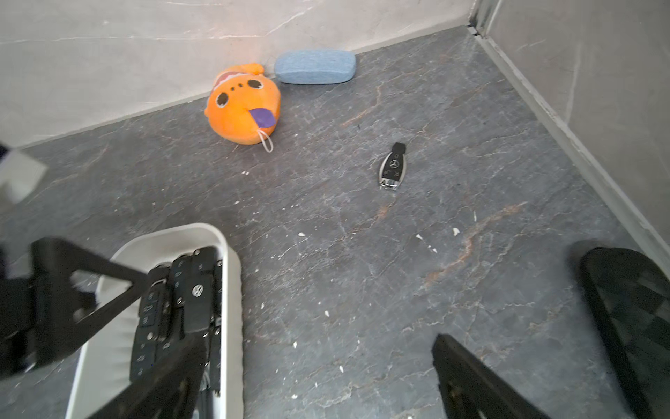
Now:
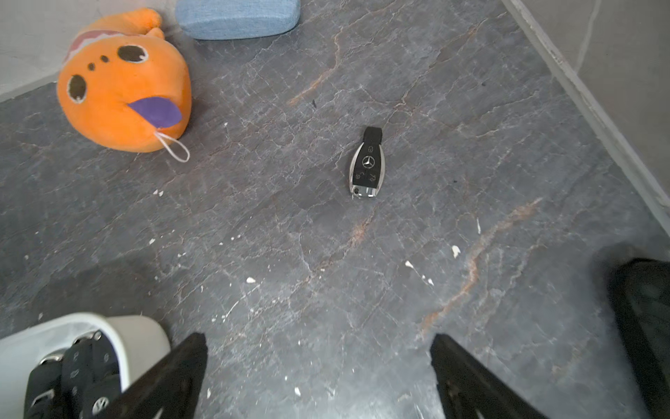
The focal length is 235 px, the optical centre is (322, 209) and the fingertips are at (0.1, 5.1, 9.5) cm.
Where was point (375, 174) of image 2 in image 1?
[398, 172]
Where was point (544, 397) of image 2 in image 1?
[522, 345]
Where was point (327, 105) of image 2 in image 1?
[368, 128]
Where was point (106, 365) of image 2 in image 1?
[200, 271]
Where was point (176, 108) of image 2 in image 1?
[273, 117]
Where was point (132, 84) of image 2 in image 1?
[252, 99]
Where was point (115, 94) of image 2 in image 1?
[243, 104]
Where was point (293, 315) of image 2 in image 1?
[330, 261]
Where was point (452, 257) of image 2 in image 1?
[452, 235]
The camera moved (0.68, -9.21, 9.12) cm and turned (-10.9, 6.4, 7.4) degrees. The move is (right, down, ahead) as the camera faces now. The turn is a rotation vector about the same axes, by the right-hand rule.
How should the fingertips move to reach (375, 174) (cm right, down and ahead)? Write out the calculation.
Match in image 1: (398, 172)
Lens distortion: small
With the camera's turn undone = (398, 172) rotated by (10.9, -6.4, -7.4) degrees = (365, 118)
Shift in y = 118 - 174 = -56 px
Pixels from centre = 118 - 209 = -91 px
Depth = (focal length * move down - pixels from centre * move ahead) / shift = (235 * (-9.21) - (-91) * 9.12) / (-56) = (-2164.35 - (-829.92)) / (-56) = -1334.43 / (-56) = 23.8 cm
Right of the camera: about 5.3 cm
Down from the camera: about -3.3 cm
Offset = (right, down, depth) - fingertips = (5.3, -3.3, 23.8) - (0.1, 5.1, 9.5) = (5.2, -8.4, 14.3) cm
If I closed now, would that point be between the fingertips? no
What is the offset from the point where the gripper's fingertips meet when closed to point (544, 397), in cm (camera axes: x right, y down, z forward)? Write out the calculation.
Match in image 1: (522, 345)
Lens distortion: small
With the camera's turn undone = (522, 345) rotated by (10.9, -6.4, -7.4) degrees = (479, 262)
Shift in y = 262 - 397 = -135 px
Pixels from centre = 262 - 209 = 53 px
Depth = (focal length * move down - pixels from centre * move ahead) / shift = (235 * (-9.21) - 53 * 9.12) / (-135) = (-2164.35 - 483.36) / (-135) = -2647.71 / (-135) = 19.6 cm
Right of the camera: about 18.6 cm
Down from the camera: about 14.6 cm
Offset = (right, down, depth) - fingertips = (18.6, 14.6, 19.6) - (0.1, 5.1, 9.5) = (18.5, 9.5, 10.1) cm
If I closed now, would that point be between the fingertips? no
